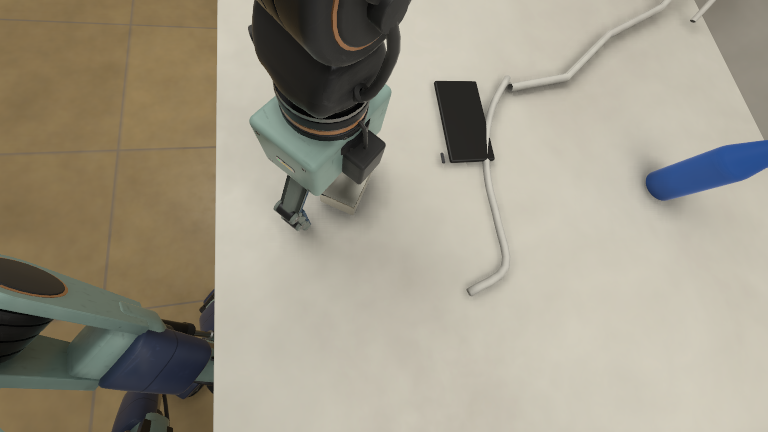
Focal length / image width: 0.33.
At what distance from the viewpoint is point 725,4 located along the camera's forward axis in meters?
0.834

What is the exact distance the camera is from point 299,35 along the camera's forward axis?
0.331 ft

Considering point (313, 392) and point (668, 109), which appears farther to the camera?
point (668, 109)

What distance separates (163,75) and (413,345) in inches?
57.99

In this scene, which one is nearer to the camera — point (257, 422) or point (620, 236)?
point (257, 422)

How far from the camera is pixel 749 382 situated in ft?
1.396

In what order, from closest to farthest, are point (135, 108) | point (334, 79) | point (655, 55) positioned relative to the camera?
point (334, 79)
point (655, 55)
point (135, 108)

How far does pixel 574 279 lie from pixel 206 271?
1109mm

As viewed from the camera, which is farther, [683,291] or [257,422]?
[683,291]

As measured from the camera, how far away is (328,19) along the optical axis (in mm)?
97

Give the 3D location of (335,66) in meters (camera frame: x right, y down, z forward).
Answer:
(-0.022, -0.067, 0.123)

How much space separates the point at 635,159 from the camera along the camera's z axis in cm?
50.1

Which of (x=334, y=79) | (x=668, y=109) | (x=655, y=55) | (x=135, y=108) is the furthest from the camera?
(x=135, y=108)

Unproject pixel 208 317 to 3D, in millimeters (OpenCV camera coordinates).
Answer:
(-465, 269, 729)

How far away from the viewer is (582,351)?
0.393 meters

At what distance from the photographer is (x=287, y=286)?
0.348m

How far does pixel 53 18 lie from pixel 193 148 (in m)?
0.821

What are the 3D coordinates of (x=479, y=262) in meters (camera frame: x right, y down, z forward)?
(0.139, 0.068, 0.400)

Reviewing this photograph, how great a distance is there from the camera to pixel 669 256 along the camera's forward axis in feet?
1.509

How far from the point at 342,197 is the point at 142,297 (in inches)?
40.46

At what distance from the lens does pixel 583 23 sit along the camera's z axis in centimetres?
57.2

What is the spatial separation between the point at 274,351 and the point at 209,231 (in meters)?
0.891

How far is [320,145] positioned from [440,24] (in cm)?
46.0
